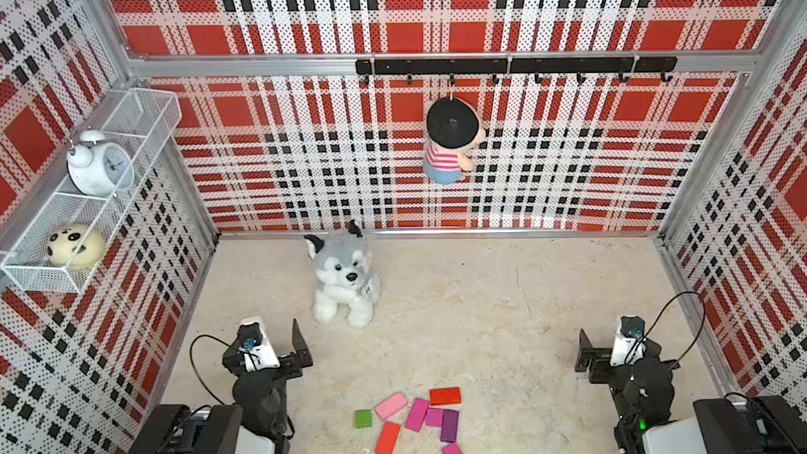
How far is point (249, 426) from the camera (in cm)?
69.9
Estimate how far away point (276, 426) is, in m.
0.746
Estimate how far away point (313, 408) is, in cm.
94.9
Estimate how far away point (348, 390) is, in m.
0.970
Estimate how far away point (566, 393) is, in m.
0.959
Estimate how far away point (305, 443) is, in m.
0.903
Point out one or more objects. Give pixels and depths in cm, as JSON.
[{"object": "purple block", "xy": [449, 429], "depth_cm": 91.3}, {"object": "red long block", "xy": [389, 433], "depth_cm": 89.9}, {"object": "magenta long block", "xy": [417, 412], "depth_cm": 93.7}, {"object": "husky plush toy", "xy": [348, 283], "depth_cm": 94.6}]
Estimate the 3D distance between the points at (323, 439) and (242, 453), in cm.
31.9
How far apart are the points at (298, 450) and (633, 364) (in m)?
0.603
